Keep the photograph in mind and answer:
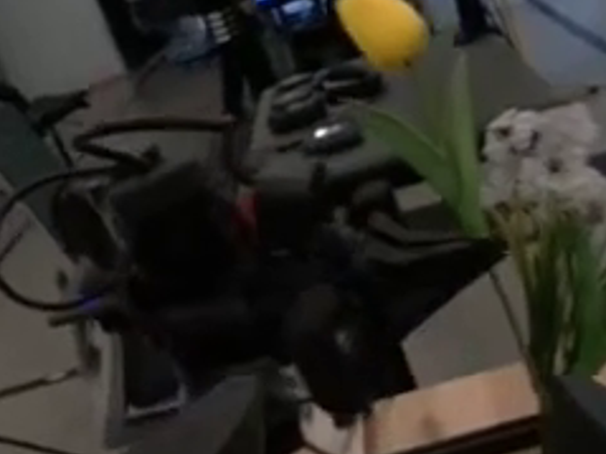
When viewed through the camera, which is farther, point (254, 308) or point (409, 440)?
point (409, 440)

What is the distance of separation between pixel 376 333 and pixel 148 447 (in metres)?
0.370

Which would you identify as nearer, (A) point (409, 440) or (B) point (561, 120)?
(B) point (561, 120)

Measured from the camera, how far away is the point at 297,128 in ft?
4.132

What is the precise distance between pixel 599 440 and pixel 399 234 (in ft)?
1.295

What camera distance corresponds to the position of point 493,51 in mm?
1355

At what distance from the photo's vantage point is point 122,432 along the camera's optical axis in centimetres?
157.3

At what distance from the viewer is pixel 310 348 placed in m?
0.409

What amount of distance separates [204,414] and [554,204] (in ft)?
1.269

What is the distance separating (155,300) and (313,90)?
88.5 cm

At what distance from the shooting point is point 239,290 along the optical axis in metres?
0.492

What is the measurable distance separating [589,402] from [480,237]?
1.166ft

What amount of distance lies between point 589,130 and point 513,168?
1.81 inches

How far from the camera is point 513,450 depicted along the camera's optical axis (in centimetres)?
70.1

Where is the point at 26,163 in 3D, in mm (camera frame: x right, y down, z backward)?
(-538, -122, -1643)

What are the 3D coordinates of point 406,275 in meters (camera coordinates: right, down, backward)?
(0.058, 0.027, -0.456)

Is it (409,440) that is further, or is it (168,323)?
(409,440)

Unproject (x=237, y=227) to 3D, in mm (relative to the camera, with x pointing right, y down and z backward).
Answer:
(-39, 0, -500)

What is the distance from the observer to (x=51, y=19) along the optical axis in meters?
5.868

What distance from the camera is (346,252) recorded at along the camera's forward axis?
18.27 inches

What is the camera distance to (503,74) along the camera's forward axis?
4.069 feet
